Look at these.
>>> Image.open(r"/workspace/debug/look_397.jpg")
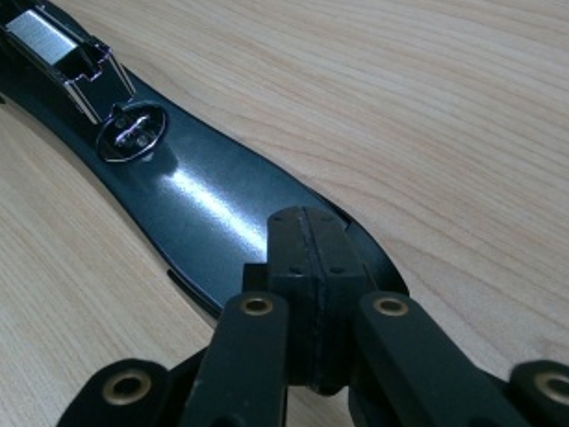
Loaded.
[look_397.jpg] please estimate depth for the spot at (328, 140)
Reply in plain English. Somewhere near 15.2 cm.
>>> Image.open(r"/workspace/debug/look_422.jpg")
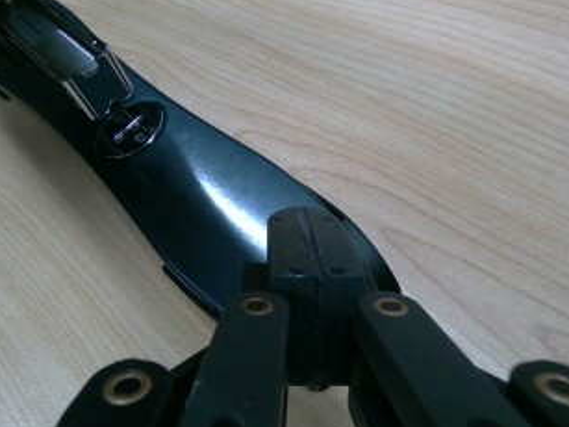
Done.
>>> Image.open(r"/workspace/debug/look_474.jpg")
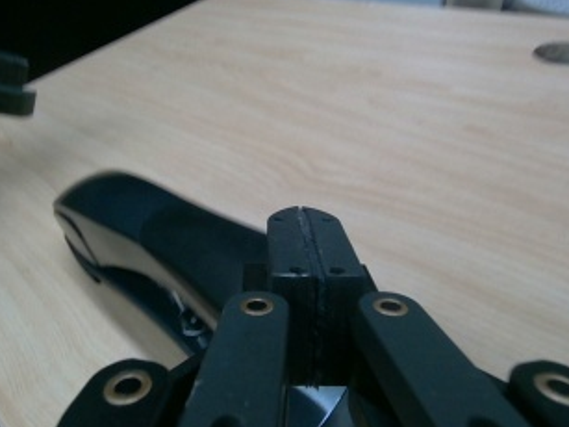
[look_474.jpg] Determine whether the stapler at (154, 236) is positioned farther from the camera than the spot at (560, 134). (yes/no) No.
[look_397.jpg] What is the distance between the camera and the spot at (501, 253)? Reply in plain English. 12.5 cm or so.
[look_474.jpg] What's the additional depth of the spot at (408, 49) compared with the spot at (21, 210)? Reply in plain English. Roughly 11.6 cm farther from the camera.
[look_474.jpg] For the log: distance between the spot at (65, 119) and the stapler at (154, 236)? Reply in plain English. 32.7 cm
